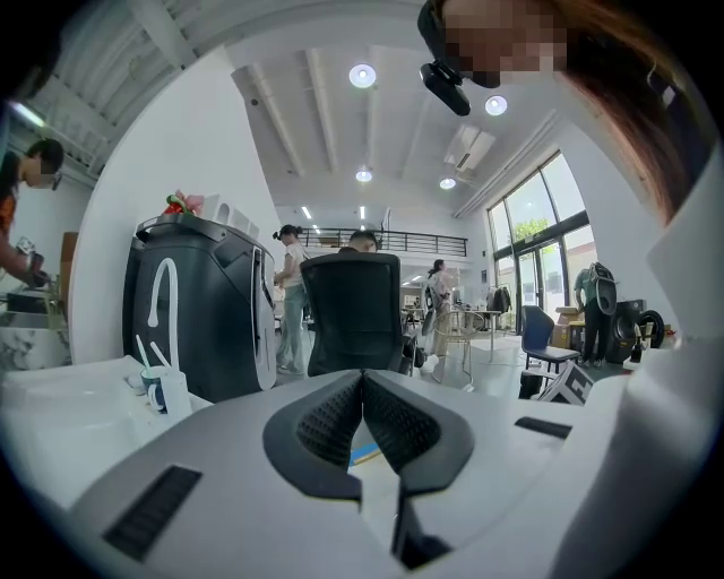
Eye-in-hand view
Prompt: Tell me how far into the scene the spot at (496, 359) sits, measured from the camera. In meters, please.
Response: Around 2.41 meters.

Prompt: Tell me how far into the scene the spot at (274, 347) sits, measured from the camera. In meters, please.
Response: Around 1.00 meters.

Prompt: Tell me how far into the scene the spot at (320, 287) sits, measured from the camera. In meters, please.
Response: Around 0.80 meters.

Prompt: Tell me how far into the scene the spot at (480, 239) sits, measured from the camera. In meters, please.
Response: Around 5.50 meters.

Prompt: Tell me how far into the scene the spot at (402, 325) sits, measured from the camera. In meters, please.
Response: Around 0.74 meters.

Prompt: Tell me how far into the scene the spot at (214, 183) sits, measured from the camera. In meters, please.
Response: Around 1.54 meters.

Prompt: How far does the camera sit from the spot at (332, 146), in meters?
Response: Approximately 4.76 meters.

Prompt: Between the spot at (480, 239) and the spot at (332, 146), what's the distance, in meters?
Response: About 6.19 meters apart.

